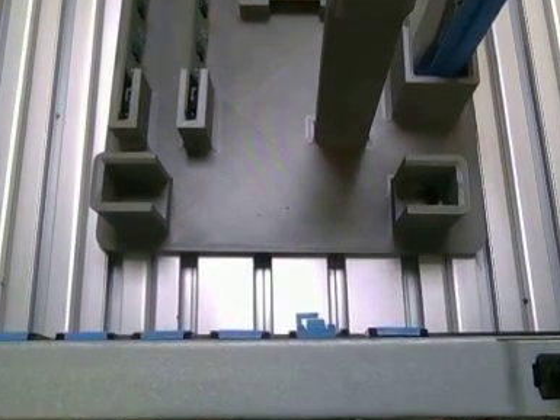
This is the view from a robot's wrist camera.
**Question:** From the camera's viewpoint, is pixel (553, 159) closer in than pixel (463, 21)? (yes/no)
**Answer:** no

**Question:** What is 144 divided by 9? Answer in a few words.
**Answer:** It is 16.

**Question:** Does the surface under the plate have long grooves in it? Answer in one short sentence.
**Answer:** Yes, it has long grooves running along it.

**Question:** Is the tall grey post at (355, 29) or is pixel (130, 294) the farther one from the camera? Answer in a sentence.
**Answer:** Pixel (130, 294) is the more distant one.

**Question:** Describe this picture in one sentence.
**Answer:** A grey plate with raised holders and a tall post sits on a ribbed metal surface, with a pale bar running across the bottom of the view.

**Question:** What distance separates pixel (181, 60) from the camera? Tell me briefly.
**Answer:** Looks like 33.5 cm.

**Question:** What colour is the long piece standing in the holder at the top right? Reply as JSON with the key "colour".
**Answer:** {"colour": "blue"}

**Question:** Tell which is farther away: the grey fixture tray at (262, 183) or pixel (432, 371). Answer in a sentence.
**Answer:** The grey fixture tray at (262, 183) is the more distant one.

